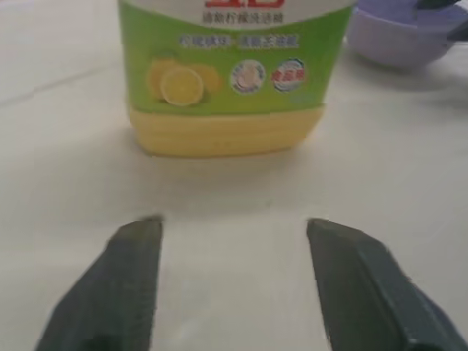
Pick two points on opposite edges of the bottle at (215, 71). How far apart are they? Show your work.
Real span ~ 11.9 cm
Endpoints: (125, 71), (332, 71)
Apparent span = 332 - 125 = 207 px
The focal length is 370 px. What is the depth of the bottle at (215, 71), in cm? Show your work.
Depth = focal length * real span / apparent span = 370 * 11.9 / 207 = 21.3 cm
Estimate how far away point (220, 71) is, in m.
0.203
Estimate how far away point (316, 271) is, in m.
0.093
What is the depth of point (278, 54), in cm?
20.1
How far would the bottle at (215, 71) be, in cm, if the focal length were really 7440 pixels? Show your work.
Depth = focal length * real span / apparent span = 7440 * 11.9 / 207 = 427.7 cm
